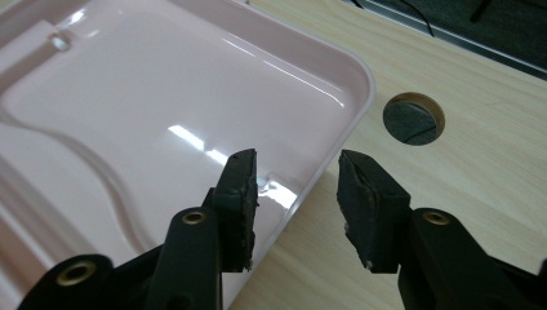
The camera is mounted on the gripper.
Checking: how far is the spot at pixel (533, 21) from my camera right now?
Roughly 95.5 centimetres
The spot at pixel (231, 133) — depth?
Roughly 21.8 centimetres
Between the spot at pixel (231, 133) and the spot at pixel (529, 120), what's the distance?
Roughly 23.6 centimetres
Say the depth of the spot at pixel (314, 190).
Roughly 22.5 centimetres
Is the spot at pixel (465, 162) less than 15 centimetres out from the lens?
No
the depth at the spot at pixel (403, 184)?
Roughly 21.7 centimetres
